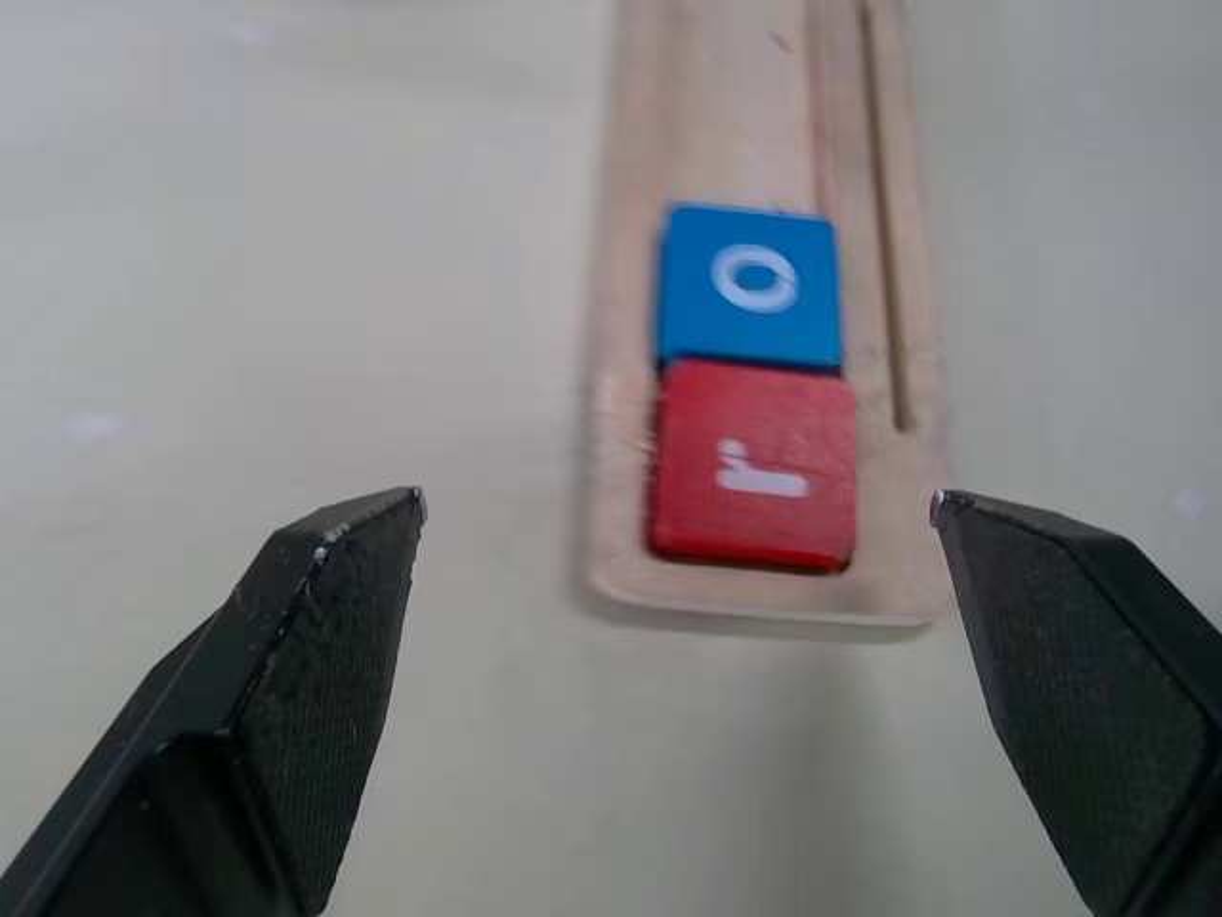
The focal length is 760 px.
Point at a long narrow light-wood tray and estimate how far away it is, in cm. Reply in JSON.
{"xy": [753, 104], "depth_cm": 15.1}
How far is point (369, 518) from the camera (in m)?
0.08
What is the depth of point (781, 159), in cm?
14.6
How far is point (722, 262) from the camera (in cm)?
12.9
